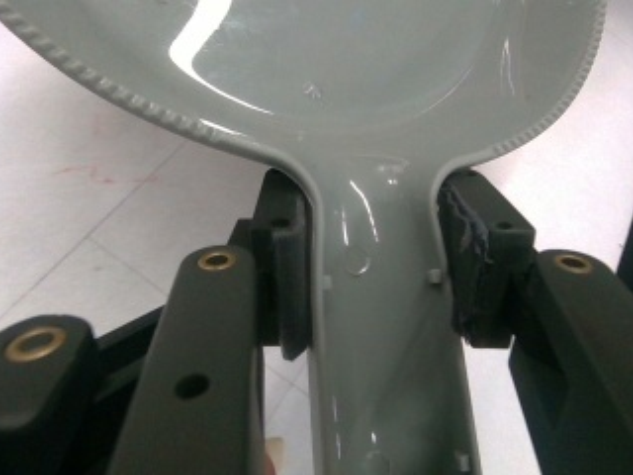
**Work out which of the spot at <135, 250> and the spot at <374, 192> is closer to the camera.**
the spot at <374, 192>

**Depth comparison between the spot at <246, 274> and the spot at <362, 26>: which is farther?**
the spot at <362, 26>

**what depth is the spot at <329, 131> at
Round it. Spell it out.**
eleven centimetres

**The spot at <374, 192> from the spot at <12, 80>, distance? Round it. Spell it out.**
sixteen centimetres

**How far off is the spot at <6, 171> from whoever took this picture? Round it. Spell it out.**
sixteen centimetres

